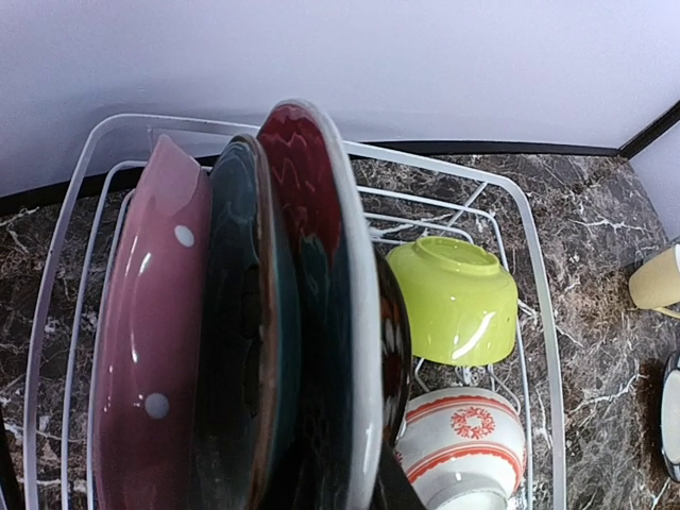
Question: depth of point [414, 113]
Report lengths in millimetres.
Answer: 377 mm

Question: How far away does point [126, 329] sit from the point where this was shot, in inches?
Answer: 3.0 in

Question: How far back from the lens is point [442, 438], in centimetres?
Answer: 17.7 cm

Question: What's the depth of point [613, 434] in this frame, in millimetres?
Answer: 330 mm

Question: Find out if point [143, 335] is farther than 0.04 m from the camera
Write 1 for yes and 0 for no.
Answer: 1

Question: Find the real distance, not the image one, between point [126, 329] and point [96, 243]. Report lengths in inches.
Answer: 9.4 in

